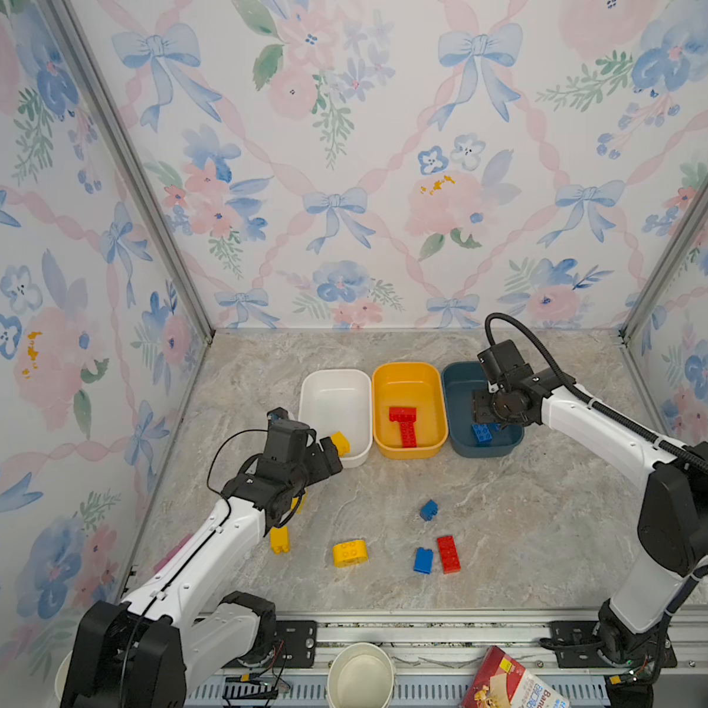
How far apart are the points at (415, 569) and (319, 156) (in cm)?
84.0
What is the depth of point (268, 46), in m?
0.758
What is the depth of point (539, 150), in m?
0.896
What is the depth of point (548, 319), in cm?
124.7
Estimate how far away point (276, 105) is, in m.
0.829
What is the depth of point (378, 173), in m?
0.933
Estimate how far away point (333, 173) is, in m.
0.930
